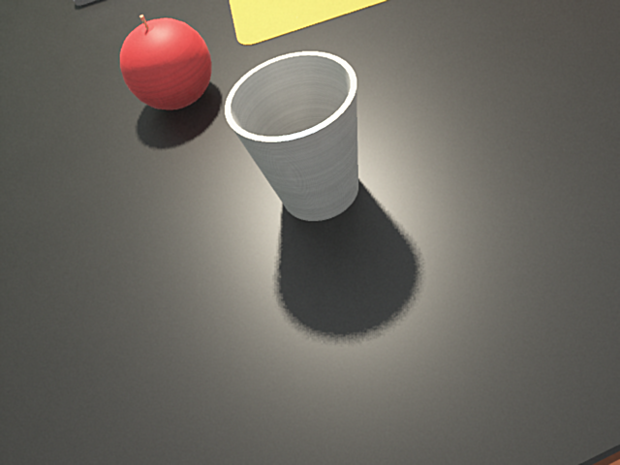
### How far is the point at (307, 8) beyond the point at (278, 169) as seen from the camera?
7.7 in

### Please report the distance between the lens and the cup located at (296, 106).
12.6 in

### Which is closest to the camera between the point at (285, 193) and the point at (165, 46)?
the point at (285, 193)

